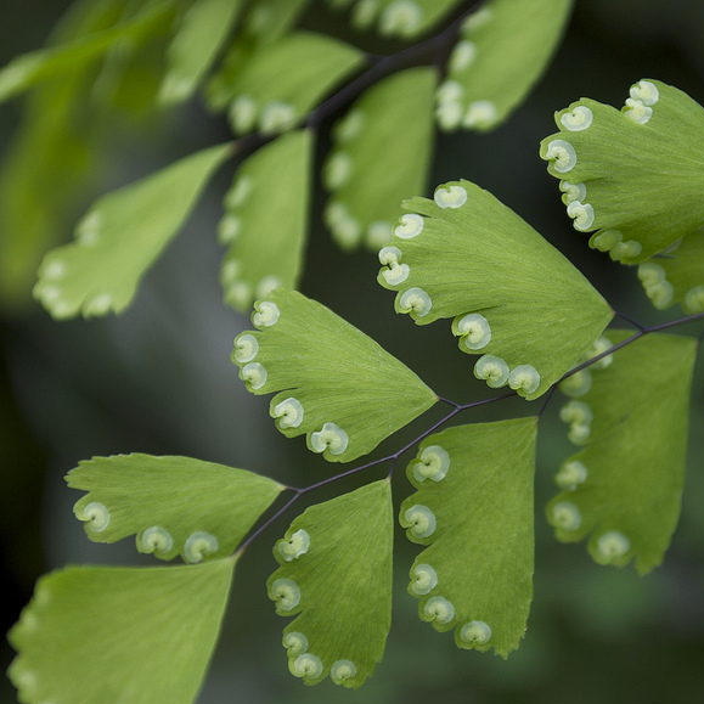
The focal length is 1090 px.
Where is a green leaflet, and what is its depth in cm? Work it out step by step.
Position in the image: (626, 451)
Edge pixels: (604, 563), (651, 334)
Size in the image = √((651 − 604)² + (563 − 334)²) = 234 px
Physical size ≈ 1.4 cm
Depth = focal length × physical size ÷ size in the image = 1090 × 1.4 ÷ 234 = 6.5 cm
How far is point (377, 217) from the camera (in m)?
0.08
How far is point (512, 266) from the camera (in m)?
0.06
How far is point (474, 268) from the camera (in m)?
0.06
